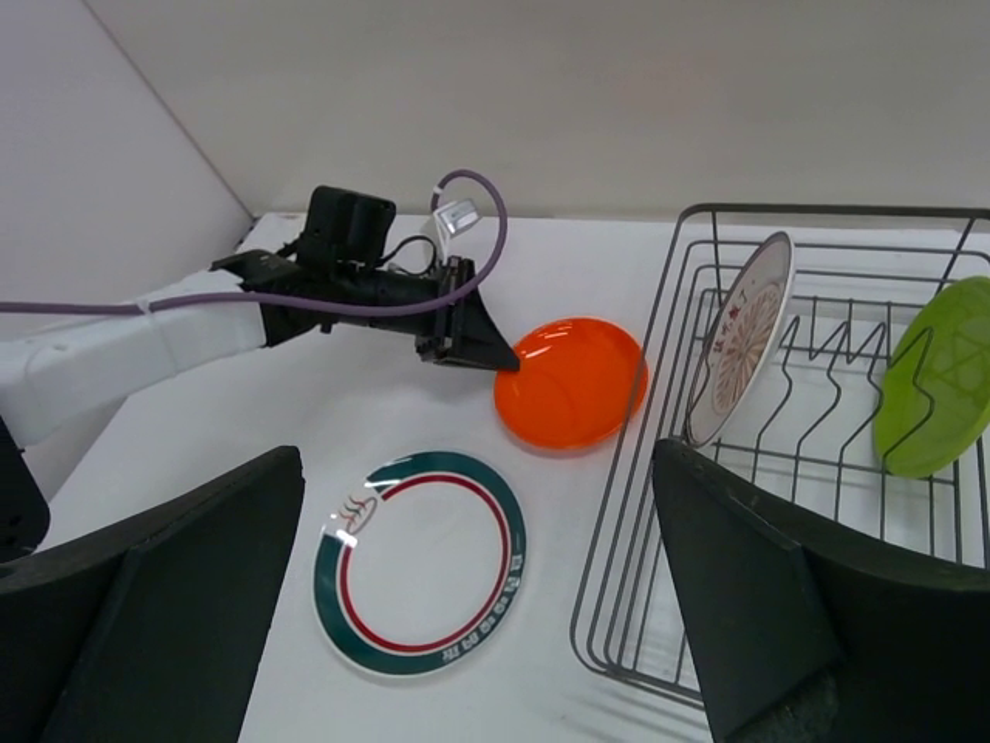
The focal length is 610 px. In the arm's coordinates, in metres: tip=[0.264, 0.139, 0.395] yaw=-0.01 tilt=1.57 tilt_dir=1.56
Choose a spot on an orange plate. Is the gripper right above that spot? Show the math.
Orange plate: at (565, 401)
Spot straight below the gripper: (637, 728)
Gap right in the picture ~ -0.027 m
Gap up in the picture ~ 0.279 m
Picture right, in the arm's axes = (cos(yaw), sin(yaw)) = (cos(-0.01), sin(-0.01)) = (1.000, -0.010)
Picture up, in the arm's axes = (-sin(yaw), cos(yaw)) = (0.010, 1.000)
Move = gap right * picture right + gap up * picture up = -0.027 * (1.000, -0.010) + 0.279 * (0.010, 1.000) = (-0.024, 0.279) m
Target = tip + move = (0.264, 0.139) + (-0.024, 0.279) = (0.240, 0.418) m
Distance to move = sqrt((-0.024)**2 + 0.279**2) = 0.280 m
Lined up (within 0.02 m)? 0.280 >= 0.02, so no
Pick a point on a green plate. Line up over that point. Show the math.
Green plate: at (933, 414)
Spot straight below the gripper: (637, 728)
Gap right in the picture ~ 0.236 m
Gap up in the picture ~ 0.163 m
Picture right, in the arm's axes = (cos(yaw), sin(yaw)) = (cos(-0.01), sin(-0.01)) = (1.000, -0.010)
Picture up, in the arm's axes = (-sin(yaw), cos(yaw)) = (0.010, 1.000)
Move = gap right * picture right + gap up * picture up = 0.236 * (1.000, -0.010) + 0.163 * (0.010, 1.000) = (0.238, 0.161) m
Target = tip + move = (0.264, 0.139) + (0.238, 0.161) = (0.502, 0.300) m
Distance to move = sqrt(0.238**2 + 0.161**2) = 0.287 m
Already lined up (within 0.02 m)? 0.287 >= 0.02, so no
